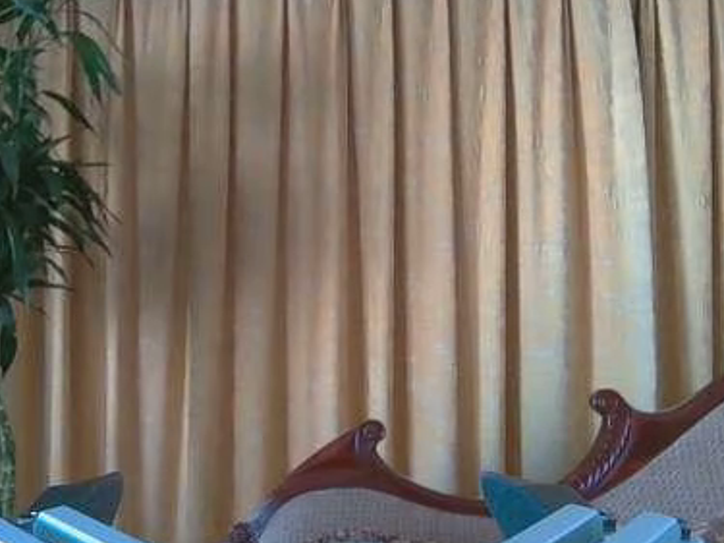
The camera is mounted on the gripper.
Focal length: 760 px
> Please tell me the depth of the spot at (645, 373) as seen from the camera. I need it in centimetres. Round it. Say it as you would aloud.
Two hundred thirty-one centimetres.
> need distance the spot at (622, 151) to the spot at (157, 107)
I need it in centimetres. Round it. Say it as you would aloud.
One hundred forty-seven centimetres.
> Tell me how far into the scene the spot at (93, 447) sits, measured from the camera. I need it in centimetres. Round it. Say it as you would aloud.
Two hundred thirty-eight centimetres.
> distance camera the spot at (157, 107)
I need it in centimetres. Round it. Say it as you would aloud.
Two hundred forty-nine centimetres.
